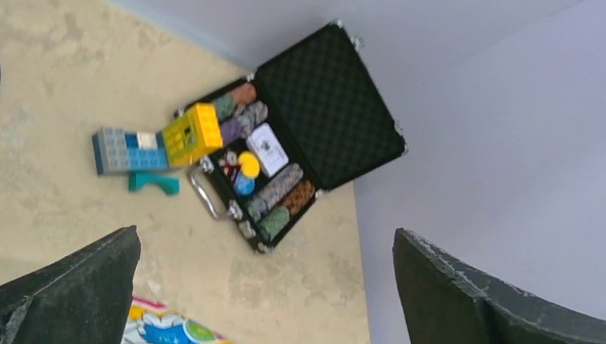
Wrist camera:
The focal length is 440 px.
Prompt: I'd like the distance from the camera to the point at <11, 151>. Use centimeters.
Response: 55.5

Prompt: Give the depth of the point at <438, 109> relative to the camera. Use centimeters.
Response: 102.6

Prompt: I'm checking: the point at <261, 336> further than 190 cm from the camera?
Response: No.

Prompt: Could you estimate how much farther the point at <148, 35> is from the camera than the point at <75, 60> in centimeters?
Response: 12.0

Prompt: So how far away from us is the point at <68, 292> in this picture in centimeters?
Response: 9.6

